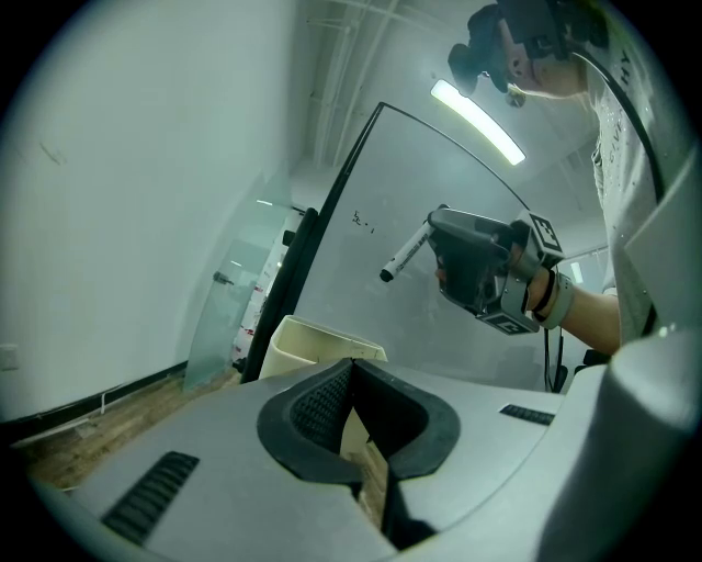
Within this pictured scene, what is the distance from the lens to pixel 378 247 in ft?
0.964

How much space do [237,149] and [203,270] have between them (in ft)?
3.841

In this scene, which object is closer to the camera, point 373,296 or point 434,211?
point 434,211

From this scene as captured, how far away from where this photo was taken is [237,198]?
1392mm

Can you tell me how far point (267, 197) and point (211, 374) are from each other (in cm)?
240.0

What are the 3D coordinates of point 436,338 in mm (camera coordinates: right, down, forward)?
(161, 112, 290)

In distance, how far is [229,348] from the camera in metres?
1.922

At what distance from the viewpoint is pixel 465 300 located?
0.637 ft

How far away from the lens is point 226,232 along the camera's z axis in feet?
4.663

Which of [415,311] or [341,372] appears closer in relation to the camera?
[341,372]

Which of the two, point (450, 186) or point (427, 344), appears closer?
point (427, 344)

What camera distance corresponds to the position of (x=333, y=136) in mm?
2055

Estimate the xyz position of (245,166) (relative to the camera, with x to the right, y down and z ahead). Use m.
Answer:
(-1.071, -1.146, 1.292)

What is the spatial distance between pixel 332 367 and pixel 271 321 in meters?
0.157

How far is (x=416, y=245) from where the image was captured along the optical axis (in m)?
0.192

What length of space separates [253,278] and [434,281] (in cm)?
244.6

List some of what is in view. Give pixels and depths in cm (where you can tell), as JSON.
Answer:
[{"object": "marker", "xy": [405, 251]}, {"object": "box", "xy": [319, 339], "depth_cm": 18.6}]

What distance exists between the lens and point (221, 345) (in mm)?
1722
